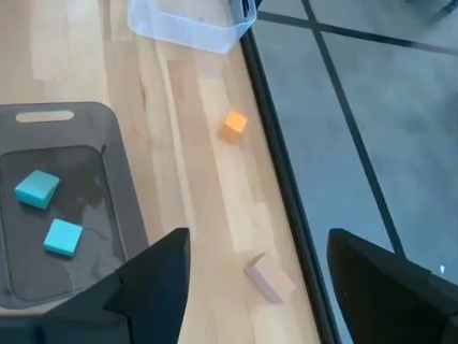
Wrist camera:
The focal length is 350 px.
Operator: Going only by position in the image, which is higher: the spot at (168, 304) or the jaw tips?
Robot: The jaw tips
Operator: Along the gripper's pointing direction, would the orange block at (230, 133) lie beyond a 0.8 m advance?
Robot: Nope
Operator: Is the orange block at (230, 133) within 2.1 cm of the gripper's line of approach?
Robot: Nope
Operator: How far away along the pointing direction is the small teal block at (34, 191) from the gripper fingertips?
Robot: Approx. 9.7 in
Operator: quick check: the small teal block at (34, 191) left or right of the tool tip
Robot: Left
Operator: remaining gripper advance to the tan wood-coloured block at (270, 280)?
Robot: Approx. 11.4 in
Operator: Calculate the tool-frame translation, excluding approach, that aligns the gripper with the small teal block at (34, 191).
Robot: Left: 8.3 in, down: 2.9 in
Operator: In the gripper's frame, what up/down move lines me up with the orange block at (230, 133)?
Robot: Down: 1.9 in
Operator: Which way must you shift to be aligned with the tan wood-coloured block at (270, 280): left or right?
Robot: Right
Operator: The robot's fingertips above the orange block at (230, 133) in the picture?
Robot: Nope
